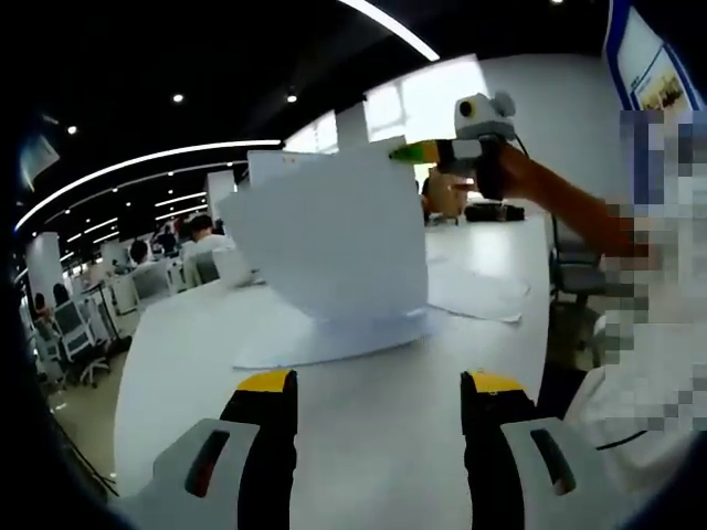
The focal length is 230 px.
Pixel (254, 273): more than 10 inches from the lens or not?
Answer: yes
Identify the one closer to the camera: the table at (376, 431) or pixel (519, 266).
Answer: table at (376, 431)
Is pixel (438, 318) in front of pixel (217, 186), as seen from the camera?
Answer: yes
I'd like to know how much farther pixel (280, 85) is than pixel (192, 254) from where the camera is. Answer in inches. Number only.
Answer: 40.0
i need the depth for pixel (468, 326)
Answer in inches. Number only.
Answer: 13.2
